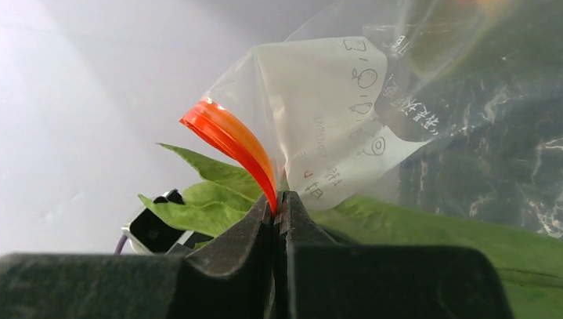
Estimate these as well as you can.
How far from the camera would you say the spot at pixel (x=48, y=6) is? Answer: 67.8 centimeters
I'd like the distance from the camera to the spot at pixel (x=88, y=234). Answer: 72.0 centimeters
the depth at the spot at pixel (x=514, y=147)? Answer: 22.7 centimeters
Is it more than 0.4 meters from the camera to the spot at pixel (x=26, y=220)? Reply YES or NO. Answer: YES
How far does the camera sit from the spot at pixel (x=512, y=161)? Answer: 22.7 centimeters
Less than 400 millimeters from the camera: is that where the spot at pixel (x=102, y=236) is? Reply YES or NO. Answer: NO
